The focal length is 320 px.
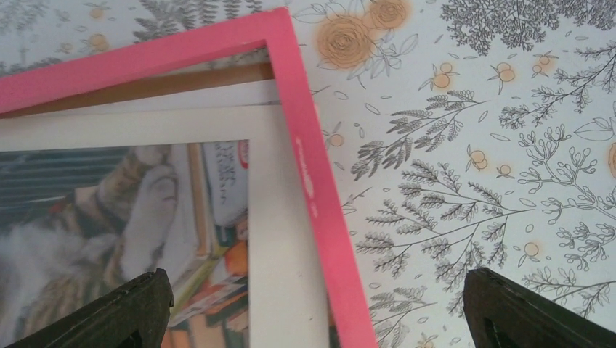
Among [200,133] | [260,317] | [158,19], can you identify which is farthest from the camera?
[158,19]

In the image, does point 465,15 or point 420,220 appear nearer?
point 420,220

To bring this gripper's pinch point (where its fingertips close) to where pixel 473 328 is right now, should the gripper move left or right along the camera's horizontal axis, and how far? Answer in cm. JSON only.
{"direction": "right", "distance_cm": 4.5}

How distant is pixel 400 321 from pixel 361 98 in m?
0.15

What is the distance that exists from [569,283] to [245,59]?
26.9cm

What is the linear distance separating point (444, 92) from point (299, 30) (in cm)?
11.8

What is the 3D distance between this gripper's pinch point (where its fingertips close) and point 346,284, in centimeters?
9.8

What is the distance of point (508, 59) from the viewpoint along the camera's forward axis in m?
0.23

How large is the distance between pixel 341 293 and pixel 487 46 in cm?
20.6

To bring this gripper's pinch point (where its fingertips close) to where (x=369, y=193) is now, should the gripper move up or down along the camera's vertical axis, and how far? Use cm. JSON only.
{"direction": "up", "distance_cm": 2.1}

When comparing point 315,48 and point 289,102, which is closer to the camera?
point 289,102

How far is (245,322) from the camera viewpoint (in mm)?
203

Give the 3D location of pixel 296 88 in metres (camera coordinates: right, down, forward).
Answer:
(-0.009, -0.056, 0.208)

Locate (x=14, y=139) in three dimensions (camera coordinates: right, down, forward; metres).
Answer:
(-0.218, -0.025, 0.230)

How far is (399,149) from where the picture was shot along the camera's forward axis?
0.22 meters

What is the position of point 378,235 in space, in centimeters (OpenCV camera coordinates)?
(4.7, 4.2, 21.3)

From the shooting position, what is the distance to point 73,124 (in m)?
0.23

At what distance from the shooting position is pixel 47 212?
8.67 inches

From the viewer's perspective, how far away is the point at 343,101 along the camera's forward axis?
0.752ft

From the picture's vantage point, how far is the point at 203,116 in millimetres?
226

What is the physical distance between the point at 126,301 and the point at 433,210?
0.19 m

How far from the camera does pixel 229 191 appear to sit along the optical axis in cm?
21.7

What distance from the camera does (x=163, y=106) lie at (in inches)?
8.98

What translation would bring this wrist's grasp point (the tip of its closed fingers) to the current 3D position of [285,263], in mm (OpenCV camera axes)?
(-17, 25, 111)

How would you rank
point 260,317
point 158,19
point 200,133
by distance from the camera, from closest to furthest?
point 260,317 < point 200,133 < point 158,19

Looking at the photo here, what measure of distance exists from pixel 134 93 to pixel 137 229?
0.326 feet

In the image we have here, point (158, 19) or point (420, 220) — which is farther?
point (158, 19)
